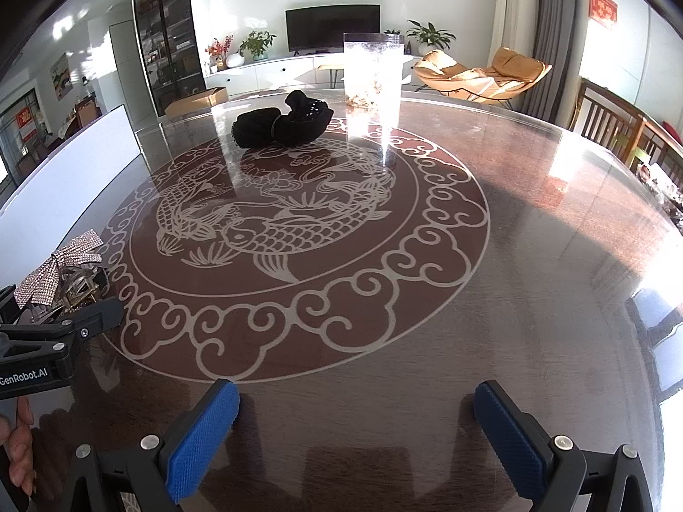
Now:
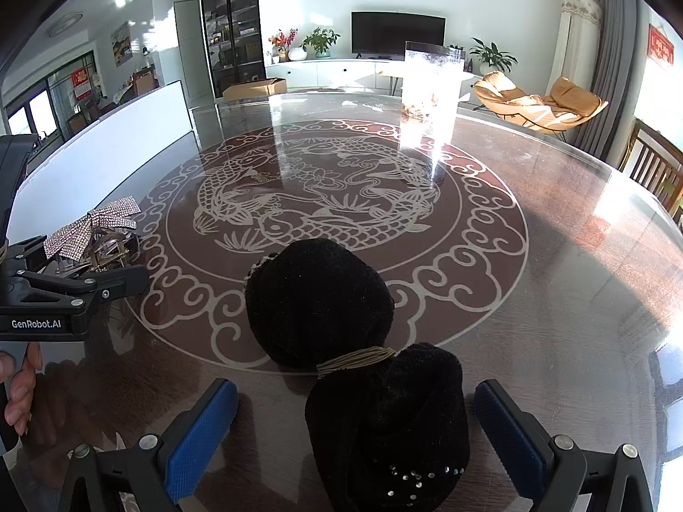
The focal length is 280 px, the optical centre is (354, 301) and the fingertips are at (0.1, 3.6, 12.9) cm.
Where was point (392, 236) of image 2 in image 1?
[355, 227]
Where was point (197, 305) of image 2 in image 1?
[176, 327]
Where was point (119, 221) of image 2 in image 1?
[83, 257]
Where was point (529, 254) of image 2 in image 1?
[491, 224]
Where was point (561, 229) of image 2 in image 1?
[519, 195]
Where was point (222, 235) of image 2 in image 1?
[188, 253]
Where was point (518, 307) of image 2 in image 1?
[489, 276]
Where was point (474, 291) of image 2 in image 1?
[443, 267]
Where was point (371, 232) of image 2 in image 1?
[334, 226]
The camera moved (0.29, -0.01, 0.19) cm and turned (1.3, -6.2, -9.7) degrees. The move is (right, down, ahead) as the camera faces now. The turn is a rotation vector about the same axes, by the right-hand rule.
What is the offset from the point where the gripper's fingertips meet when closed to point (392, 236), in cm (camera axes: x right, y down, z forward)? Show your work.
Match in image 1: (355, 227)
Lens distortion: small
Corrected for the turn = (355, 227) rotated by (-1.3, 6.2, 9.7) degrees = (397, 237)
Parallax in x = 397 - 392 = 5 px, too small to triangulate
Depth: about 17.2 cm
Right of the camera = (x - centre x) * depth / focal length = (392 - 354) * 17.2 / 280 = 2.3 cm
Down from the camera = (y - centre y) * depth / focal length = (236 - 301) * 17.2 / 280 = -4.0 cm
From the fingertips = (right, down, depth) - fingertips = (2.3, -4.0, 17.2) - (0.1, 3.6, 12.9) = (2.2, -7.6, 4.3) cm
Between the fingers? no
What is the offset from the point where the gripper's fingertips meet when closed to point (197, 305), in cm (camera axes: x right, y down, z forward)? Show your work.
Match in image 1: (176, 327)
Lens distortion: too large to triangulate
Depth: about 14.2 cm
Right of the camera: about -8.9 cm
Down from the camera: about 0.2 cm
From the fingertips = (right, down, depth) - fingertips = (-8.9, 0.2, 14.2) - (0.1, 3.6, 12.9) = (-9.0, -3.4, 1.3) cm
Between the fingers? no
